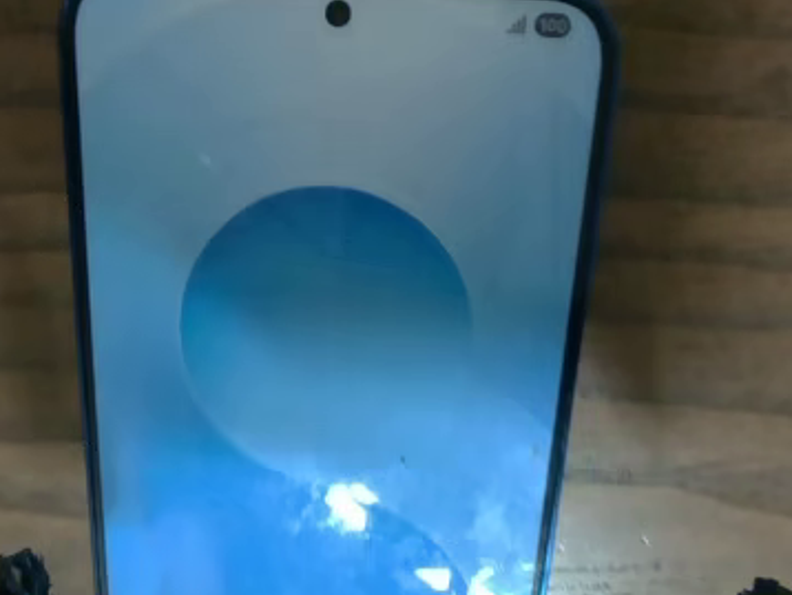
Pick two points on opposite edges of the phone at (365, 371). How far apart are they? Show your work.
Physical span: about 7.4 cm
Opposite edges: (82, 371), (574, 371)
Span in pixels = 574 - 82 = 492 px
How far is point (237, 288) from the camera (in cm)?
10.2
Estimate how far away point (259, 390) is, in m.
0.11
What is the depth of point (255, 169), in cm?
9.7
